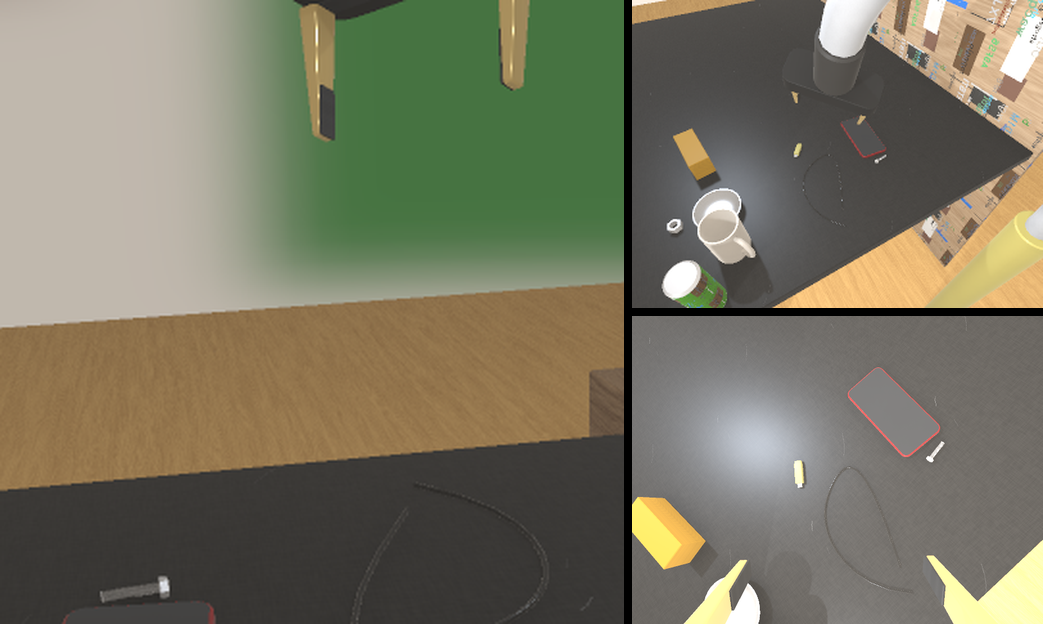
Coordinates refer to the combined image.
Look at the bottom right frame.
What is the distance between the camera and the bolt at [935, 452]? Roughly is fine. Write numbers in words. Three hundred seventy-five millimetres
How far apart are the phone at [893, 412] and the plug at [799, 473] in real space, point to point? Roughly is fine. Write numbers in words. One hundred eighty-six millimetres
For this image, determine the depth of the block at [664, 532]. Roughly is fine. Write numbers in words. Four hundred seven millimetres
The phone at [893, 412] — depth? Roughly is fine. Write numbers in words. Three hundred ninety-eight millimetres
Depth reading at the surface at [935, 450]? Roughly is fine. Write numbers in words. Three hundred seventy-six millimetres
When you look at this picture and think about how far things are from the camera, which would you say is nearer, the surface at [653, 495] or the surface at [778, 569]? The surface at [778, 569]
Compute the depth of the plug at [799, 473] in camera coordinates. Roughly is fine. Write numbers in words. Four hundred eighteen millimetres
